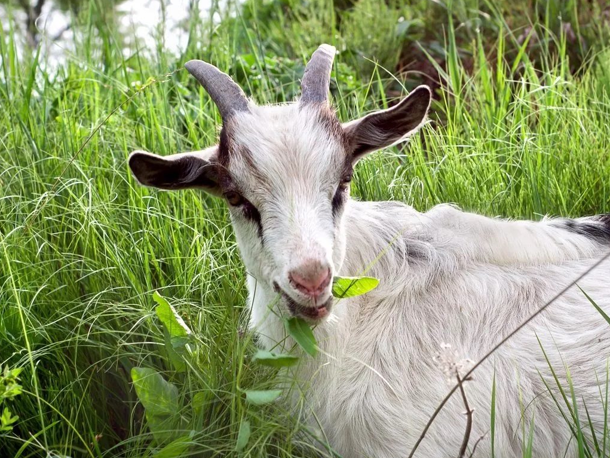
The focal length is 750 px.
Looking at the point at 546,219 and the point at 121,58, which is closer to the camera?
the point at 546,219

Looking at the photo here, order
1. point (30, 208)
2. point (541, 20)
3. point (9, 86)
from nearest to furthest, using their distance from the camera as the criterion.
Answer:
point (30, 208) < point (9, 86) < point (541, 20)

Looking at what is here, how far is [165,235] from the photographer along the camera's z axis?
4.12 metres

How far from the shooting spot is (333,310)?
3.25m

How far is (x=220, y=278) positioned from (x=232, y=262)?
17 centimetres

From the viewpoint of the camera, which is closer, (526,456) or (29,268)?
(526,456)

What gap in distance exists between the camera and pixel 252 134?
10.1ft

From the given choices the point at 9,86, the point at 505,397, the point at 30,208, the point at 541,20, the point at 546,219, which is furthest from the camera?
the point at 541,20

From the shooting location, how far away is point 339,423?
10.4 feet

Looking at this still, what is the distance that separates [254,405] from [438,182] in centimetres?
205

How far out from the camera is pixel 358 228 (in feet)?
11.2

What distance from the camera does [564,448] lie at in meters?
3.09

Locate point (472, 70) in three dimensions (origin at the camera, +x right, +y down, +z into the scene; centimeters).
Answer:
(156, -148, 695)

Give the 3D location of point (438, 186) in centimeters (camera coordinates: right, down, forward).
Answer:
(81, -26, 451)

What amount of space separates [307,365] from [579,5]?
19.8 ft

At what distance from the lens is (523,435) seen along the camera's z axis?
300 cm

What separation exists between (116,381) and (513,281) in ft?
6.47

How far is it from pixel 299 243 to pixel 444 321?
0.93 meters

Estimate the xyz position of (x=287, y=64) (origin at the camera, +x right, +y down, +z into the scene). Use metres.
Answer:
(-0.14, -1.34, 6.12)

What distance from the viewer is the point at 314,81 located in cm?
333

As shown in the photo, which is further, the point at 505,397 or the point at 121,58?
the point at 121,58

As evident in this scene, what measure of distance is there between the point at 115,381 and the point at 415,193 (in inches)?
80.4

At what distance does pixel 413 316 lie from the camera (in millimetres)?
3331
